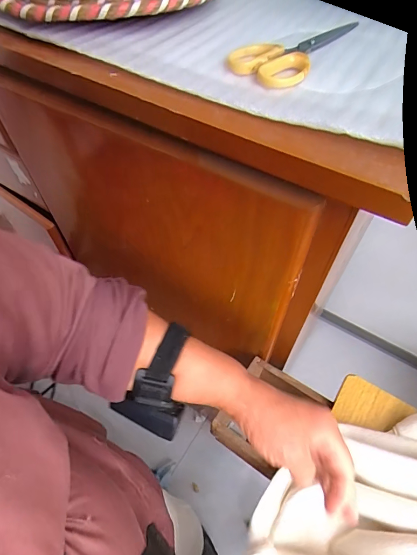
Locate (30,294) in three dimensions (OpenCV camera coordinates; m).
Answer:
(-0.114, 0.011, 0.218)

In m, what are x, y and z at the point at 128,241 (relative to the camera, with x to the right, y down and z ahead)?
(-0.112, -0.051, 0.477)

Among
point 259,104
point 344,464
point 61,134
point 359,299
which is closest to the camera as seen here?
point 259,104

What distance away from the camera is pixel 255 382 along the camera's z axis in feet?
0.973

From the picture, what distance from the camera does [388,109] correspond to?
8.56 inches

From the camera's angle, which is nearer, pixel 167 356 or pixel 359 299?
pixel 167 356

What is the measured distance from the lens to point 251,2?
0.359 m

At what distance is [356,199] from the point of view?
0.215 metres

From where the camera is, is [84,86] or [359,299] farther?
[359,299]

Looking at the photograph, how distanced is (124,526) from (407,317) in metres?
1.233

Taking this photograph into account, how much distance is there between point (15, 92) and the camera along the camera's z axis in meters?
0.374

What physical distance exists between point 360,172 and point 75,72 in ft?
0.790

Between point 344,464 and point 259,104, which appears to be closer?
point 259,104

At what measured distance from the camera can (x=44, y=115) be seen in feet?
1.226

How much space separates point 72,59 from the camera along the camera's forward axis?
28.6 centimetres

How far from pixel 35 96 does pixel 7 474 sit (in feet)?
1.167

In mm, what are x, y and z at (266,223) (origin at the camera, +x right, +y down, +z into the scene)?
(50, -47, 296)

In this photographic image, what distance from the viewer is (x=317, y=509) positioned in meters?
0.357

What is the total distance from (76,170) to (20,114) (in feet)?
0.306

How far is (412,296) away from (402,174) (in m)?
1.133

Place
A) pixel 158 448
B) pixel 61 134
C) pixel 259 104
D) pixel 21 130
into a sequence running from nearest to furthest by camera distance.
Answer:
pixel 259 104, pixel 61 134, pixel 21 130, pixel 158 448

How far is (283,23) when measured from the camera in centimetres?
33.1

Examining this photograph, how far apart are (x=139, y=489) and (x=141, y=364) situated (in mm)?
159
